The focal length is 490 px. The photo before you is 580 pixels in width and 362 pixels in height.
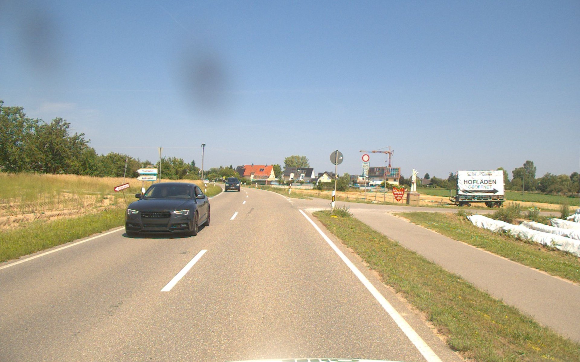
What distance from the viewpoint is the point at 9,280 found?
719cm

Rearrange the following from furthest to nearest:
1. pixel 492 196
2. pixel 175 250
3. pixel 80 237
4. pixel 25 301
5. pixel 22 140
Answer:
pixel 22 140 > pixel 492 196 > pixel 80 237 > pixel 175 250 > pixel 25 301

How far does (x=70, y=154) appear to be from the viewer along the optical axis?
61971 millimetres

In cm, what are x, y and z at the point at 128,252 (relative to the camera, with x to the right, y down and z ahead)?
(-342, 146, 1002)

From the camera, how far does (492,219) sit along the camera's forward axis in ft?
74.9

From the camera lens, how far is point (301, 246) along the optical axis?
1134cm

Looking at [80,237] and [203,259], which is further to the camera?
[80,237]

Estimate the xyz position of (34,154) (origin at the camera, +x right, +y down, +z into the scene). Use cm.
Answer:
(-2742, -234, 5143)

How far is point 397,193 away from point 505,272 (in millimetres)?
30249

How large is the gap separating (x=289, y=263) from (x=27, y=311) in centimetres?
450

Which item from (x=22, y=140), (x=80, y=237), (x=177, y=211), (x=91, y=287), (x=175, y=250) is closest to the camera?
(x=91, y=287)

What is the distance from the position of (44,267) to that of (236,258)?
10.9 feet

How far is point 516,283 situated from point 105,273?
7158mm

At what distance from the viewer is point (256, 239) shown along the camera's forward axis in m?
12.5

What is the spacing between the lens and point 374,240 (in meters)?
13.3

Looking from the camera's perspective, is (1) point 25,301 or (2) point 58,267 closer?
(1) point 25,301

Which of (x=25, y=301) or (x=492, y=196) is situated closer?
(x=25, y=301)

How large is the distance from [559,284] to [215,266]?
6.36 meters

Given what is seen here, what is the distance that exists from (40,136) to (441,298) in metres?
65.3

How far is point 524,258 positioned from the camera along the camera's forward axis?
40.3 feet

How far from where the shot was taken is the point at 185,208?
533 inches

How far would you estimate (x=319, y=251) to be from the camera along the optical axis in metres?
10.6

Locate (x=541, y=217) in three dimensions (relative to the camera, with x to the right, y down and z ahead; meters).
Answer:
(13.21, 2.03, 26.12)
